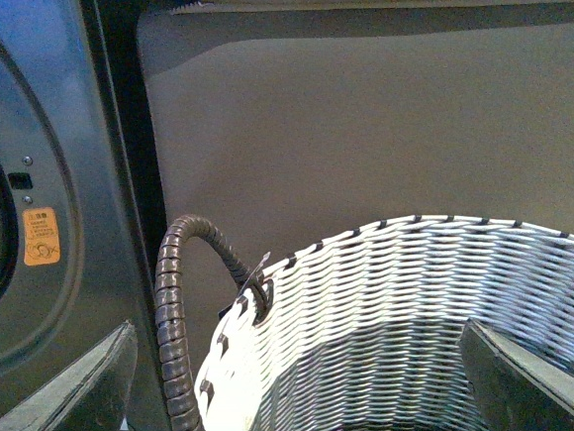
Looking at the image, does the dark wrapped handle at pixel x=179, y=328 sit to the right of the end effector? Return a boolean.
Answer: False
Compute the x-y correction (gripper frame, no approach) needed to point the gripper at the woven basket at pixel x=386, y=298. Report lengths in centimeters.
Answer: 12.0 to the right, 17.5 down
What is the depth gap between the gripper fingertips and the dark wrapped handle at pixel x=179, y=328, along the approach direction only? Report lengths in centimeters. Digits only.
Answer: 4.3
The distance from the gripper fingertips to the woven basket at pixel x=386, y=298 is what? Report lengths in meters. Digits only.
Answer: 0.317
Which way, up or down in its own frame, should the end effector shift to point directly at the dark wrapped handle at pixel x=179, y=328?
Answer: down
